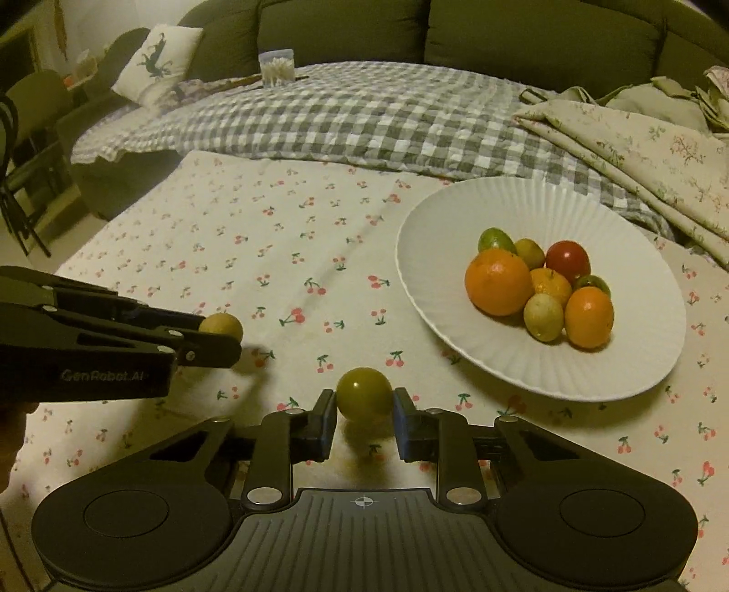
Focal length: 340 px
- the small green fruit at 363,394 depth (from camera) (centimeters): 13
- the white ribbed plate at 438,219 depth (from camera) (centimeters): 24
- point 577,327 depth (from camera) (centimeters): 16
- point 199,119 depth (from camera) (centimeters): 47
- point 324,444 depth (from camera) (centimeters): 9
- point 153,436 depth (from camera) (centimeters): 17
